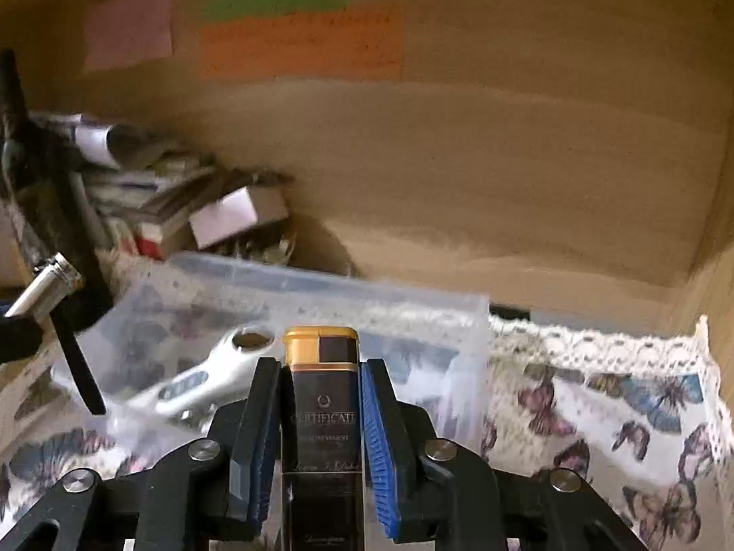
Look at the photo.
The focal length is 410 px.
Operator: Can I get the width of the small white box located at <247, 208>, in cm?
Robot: Around 4 centimetres.
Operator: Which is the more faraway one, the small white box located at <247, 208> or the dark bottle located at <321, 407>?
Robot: The small white box.
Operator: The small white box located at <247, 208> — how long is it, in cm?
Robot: Around 10 centimetres.
